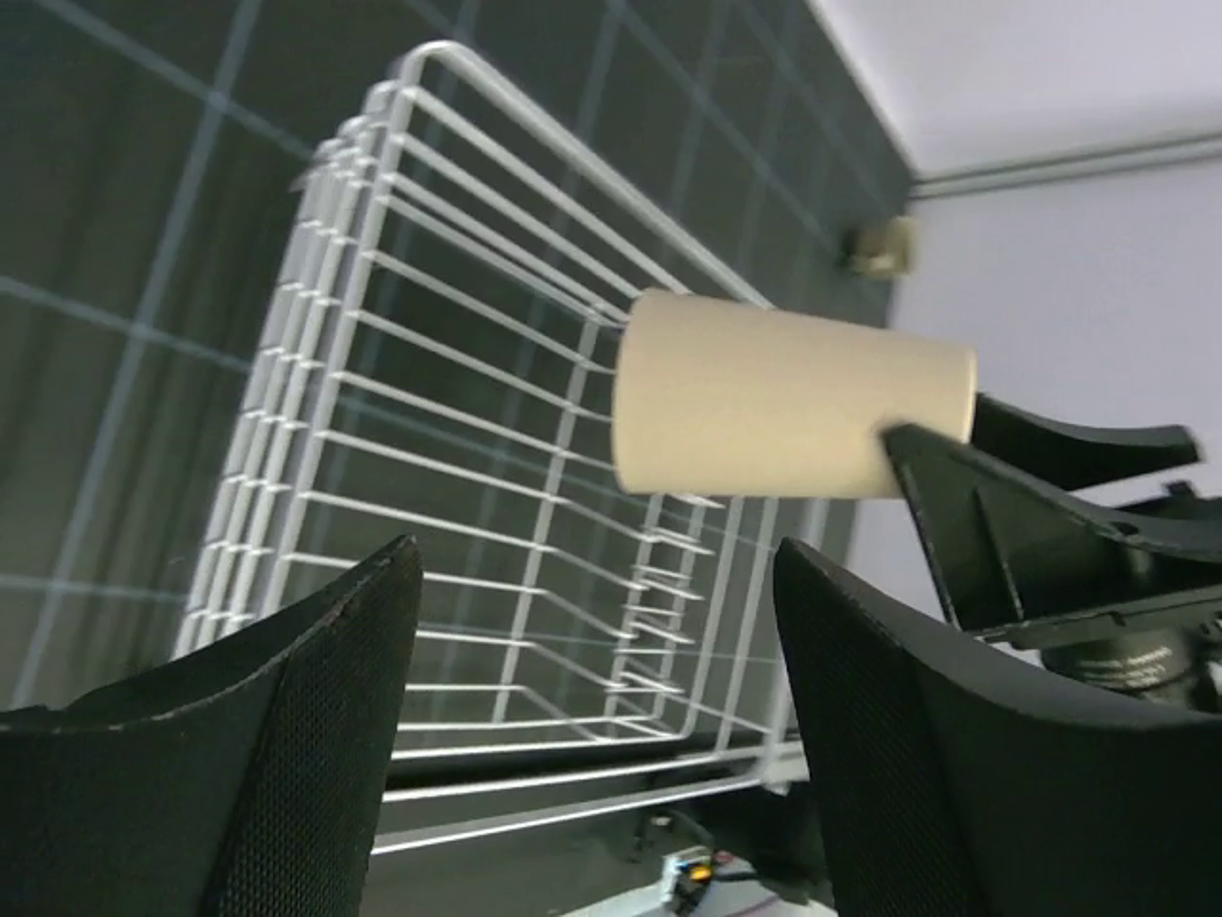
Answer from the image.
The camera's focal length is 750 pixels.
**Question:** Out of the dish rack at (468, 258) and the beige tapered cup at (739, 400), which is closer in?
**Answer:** the beige tapered cup

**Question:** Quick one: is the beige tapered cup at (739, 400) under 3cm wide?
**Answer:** no

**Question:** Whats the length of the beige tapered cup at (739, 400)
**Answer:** 12.7cm

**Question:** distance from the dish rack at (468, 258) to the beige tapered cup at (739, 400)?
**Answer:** 22.7cm

